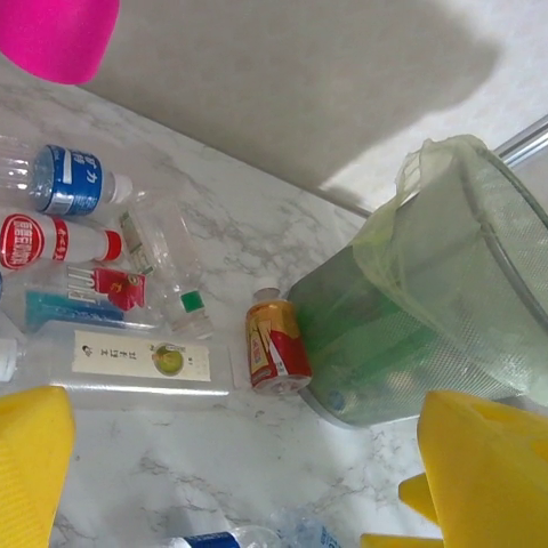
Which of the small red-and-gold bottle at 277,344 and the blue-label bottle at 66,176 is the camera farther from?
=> small red-and-gold bottle
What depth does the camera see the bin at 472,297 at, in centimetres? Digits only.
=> 37.3
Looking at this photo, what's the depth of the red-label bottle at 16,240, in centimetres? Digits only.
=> 35.3
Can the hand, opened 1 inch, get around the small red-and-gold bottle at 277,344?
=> No
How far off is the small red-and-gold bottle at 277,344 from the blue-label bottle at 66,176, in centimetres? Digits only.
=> 26.8
